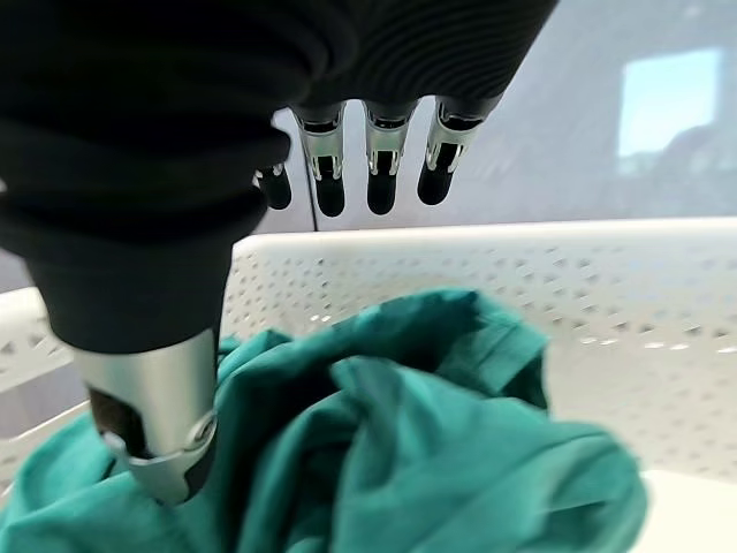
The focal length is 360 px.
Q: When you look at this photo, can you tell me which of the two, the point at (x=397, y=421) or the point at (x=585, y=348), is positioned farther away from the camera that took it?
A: the point at (x=585, y=348)
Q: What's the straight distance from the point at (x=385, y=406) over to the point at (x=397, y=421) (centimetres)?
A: 0.5 cm
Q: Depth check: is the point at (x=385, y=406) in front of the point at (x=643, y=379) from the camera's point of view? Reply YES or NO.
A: YES
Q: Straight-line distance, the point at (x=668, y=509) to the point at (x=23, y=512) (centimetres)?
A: 29.1 cm
